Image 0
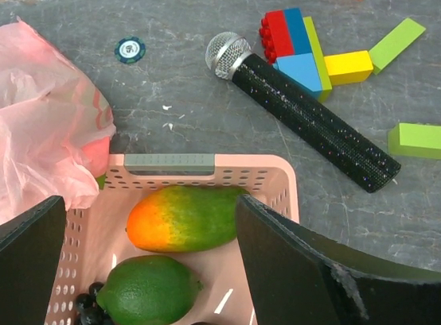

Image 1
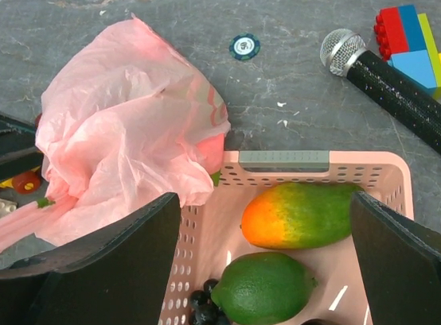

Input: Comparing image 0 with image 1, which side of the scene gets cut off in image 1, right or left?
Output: Right
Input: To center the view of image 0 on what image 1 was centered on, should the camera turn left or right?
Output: Left
